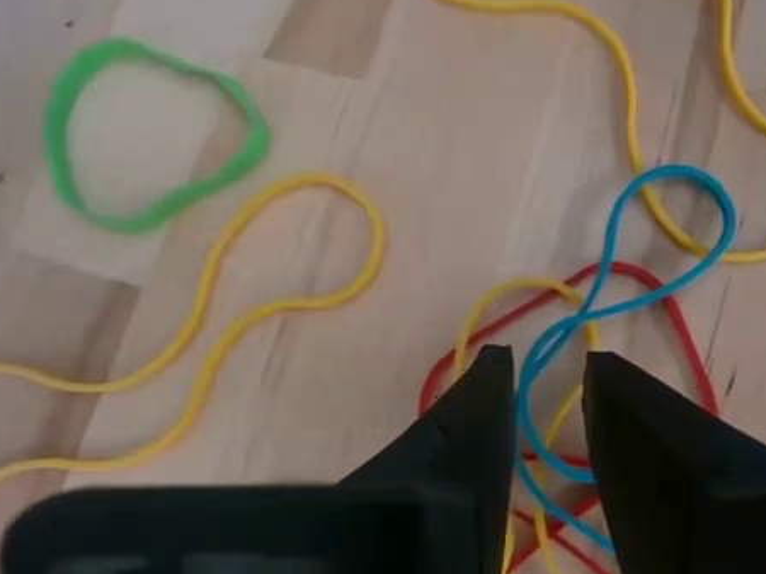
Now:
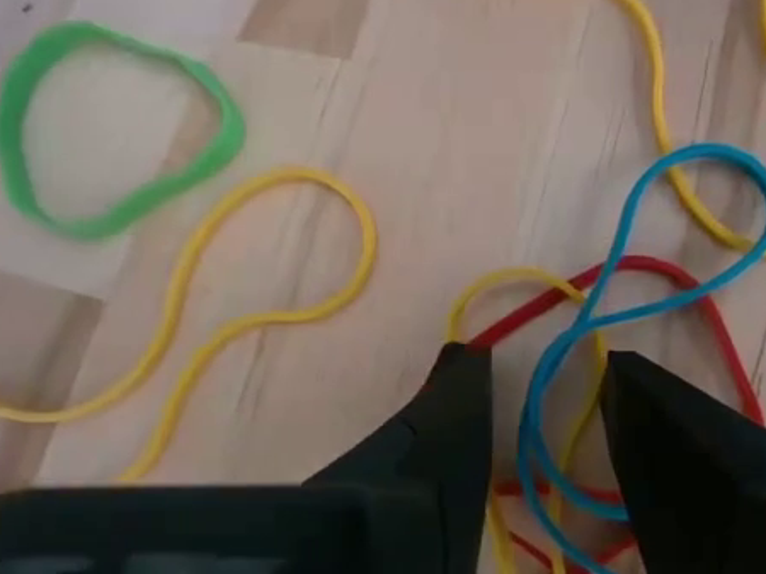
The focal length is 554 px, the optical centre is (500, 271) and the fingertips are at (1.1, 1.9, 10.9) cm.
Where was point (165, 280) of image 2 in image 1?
[197, 270]
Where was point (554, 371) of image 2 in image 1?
[543, 357]
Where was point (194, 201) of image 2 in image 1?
[223, 202]
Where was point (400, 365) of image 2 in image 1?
[405, 347]
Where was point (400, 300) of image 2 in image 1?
[407, 292]
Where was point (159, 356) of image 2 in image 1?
[191, 336]
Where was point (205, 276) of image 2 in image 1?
[232, 268]
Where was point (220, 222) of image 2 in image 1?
[246, 220]
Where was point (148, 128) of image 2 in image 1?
[182, 135]
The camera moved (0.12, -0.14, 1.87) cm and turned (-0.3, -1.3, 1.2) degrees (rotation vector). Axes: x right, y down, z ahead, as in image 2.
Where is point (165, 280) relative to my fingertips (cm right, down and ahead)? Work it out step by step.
Match in image 1: (197, 270)
Lens distortion: small
With the camera's turn undone = (197, 270) rotated by (0.3, 1.3, -1.2) degrees = (213, 273)
Disparity in x = 213 - 165 = 48 px
Pixels from centre = 213 - 500 = -287 px
Depth = (focal length * move right - pixels from centre * move ahead) / disparity = (554 * 0.12 - (-287) * 1.87) / 48 = (66.48 - (-536.69)) / 48 = 603.17 / 48 = 12.6 cm
Right of the camera = (x - centre x) * depth / focal length = (165 - 500) * 12.6 / 554 = -7.6 cm
Down from the camera = (y - centre y) * depth / focal length = (280 - 271) * 12.6 / 554 = 0.2 cm
From the fingertips = (right, down, depth) - fingertips = (-7.6, 0.2, 12.6) - (1.1, 1.9, 10.9) = (-8.7, -1.7, 1.7) cm
Between the fingers? no
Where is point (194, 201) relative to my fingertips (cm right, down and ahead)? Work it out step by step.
Match in image 1: (223, 202)
Lens distortion: small
With the camera's turn undone = (223, 202) rotated by (0.3, 1.3, -1.2) degrees = (237, 205)
Disparity in x = 237 - 194 = 43 px
Pixels from centre = 237 - 500 = -263 px
Depth = (focal length * move right - pixels from centre * move ahead) / disparity = (554 * 0.12 - (-263) * 1.87) / 43 = (66.48 - (-491.81)) / 43 = 558.29 / 43 = 13.0 cm
Right of the camera = (x - centre x) * depth / focal length = (194 - 500) * 13.0 / 554 = -7.2 cm
Down from the camera = (y - centre y) * depth / focal length = (201 - 271) * 13.0 / 554 = -1.6 cm
From the fingertips = (right, down, depth) - fingertips = (-7.2, -1.6, 13.0) - (1.1, 1.9, 10.9) = (-8.3, -3.5, 2.1) cm
Between the fingers? no
